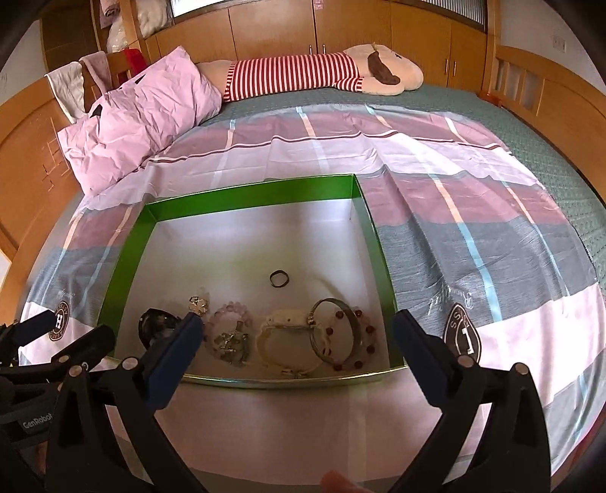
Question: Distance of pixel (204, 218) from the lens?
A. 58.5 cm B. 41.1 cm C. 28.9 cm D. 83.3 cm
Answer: C

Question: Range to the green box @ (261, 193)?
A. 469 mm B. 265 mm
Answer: B

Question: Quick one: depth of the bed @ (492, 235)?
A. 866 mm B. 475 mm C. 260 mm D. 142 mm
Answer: C

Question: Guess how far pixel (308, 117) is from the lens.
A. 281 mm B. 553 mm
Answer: B

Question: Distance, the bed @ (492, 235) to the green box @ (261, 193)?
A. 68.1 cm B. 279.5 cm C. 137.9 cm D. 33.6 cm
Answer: D

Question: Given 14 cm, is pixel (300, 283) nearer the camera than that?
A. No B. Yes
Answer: A

